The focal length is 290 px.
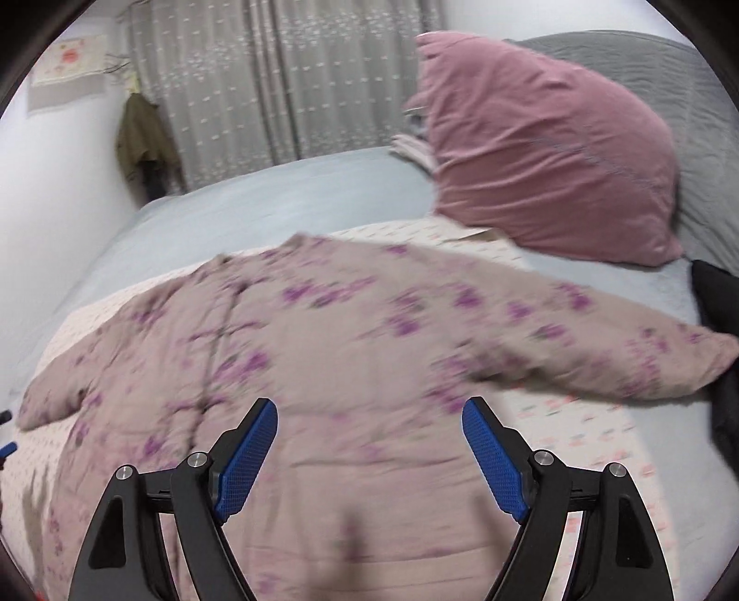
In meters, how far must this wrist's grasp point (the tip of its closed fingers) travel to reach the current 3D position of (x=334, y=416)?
0.127

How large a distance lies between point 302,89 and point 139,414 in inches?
92.08

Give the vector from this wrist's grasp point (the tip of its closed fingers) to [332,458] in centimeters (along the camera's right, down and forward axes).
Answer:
(-2.9, 7.3, 7.8)

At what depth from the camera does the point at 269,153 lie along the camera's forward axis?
1.886 m

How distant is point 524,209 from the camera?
39.5cm

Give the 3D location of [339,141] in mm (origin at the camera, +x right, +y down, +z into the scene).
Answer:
(-220, -1436, 1945)

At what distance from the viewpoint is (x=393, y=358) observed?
28.5cm

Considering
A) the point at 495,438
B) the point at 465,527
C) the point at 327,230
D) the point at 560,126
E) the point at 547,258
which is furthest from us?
the point at 327,230

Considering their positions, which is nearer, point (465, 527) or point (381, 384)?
point (465, 527)

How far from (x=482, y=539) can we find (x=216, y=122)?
2588mm

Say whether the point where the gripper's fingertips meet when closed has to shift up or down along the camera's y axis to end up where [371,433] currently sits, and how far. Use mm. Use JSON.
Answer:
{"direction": "down", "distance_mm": 56}

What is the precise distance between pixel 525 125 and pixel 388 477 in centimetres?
49.3

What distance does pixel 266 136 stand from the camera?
1.787 meters

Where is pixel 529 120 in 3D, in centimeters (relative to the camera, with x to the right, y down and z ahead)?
(25.0, -31.0, 30.5)

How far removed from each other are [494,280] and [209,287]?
0.442 meters

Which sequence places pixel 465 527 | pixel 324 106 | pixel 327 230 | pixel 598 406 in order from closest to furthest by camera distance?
pixel 465 527
pixel 598 406
pixel 327 230
pixel 324 106

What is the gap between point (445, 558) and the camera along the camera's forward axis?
0.142 m

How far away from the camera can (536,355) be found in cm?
23.3

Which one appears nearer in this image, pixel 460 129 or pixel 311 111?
pixel 460 129

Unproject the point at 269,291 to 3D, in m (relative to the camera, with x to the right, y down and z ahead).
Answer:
(-0.144, -0.045, 0.404)

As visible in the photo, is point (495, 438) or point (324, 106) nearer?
point (495, 438)

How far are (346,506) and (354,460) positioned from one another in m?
0.039

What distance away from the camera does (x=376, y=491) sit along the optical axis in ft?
0.611

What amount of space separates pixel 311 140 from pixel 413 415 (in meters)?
2.298

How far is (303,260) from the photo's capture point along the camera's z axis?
1.478 feet

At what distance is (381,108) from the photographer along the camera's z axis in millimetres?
1815

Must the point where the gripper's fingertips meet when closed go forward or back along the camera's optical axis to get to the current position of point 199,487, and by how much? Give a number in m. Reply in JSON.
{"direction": "back", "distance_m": 0.071}
